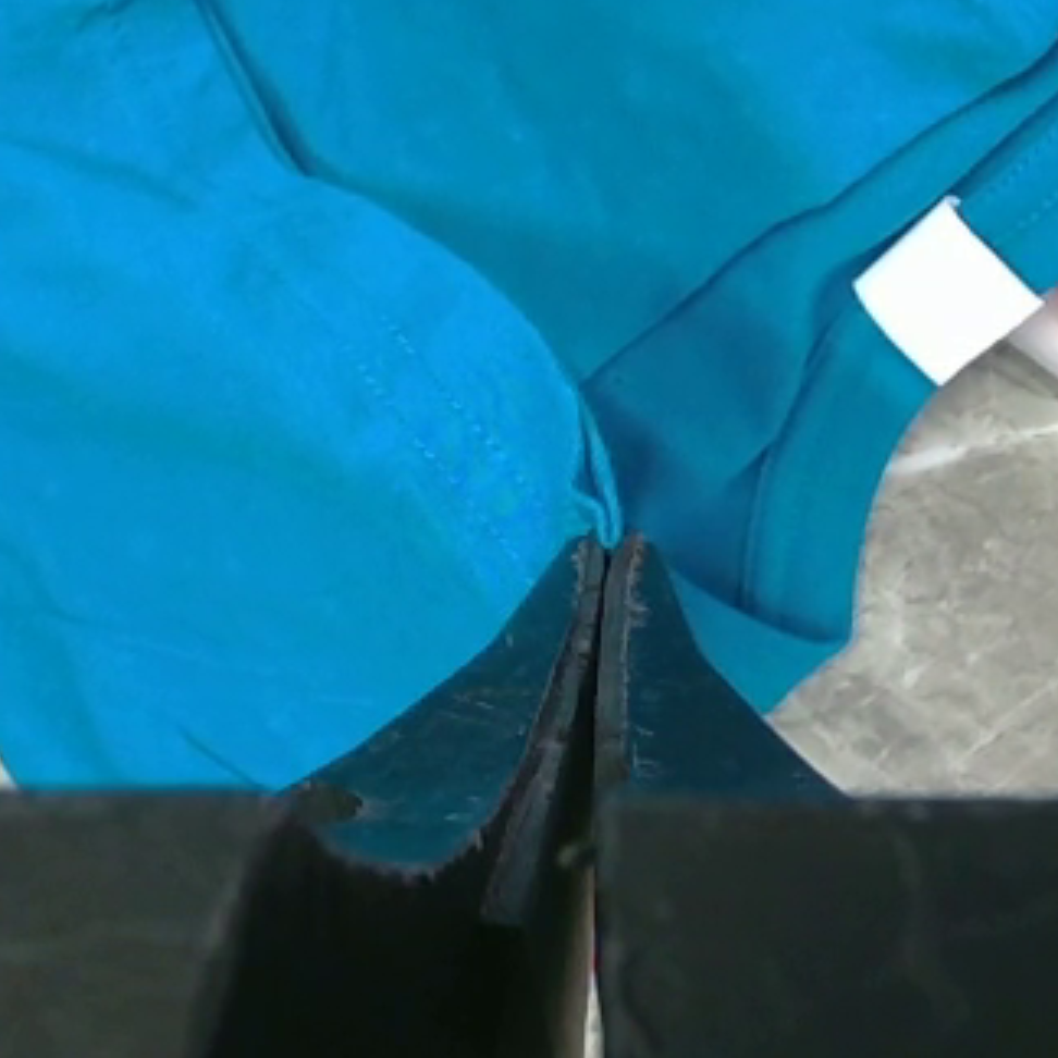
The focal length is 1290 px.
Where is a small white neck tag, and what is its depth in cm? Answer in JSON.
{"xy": [938, 288], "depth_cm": 21.4}
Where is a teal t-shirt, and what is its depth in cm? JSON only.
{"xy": [315, 115], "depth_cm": 23.8}
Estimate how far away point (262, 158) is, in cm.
23.4
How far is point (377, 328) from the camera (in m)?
0.224
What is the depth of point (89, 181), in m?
0.228
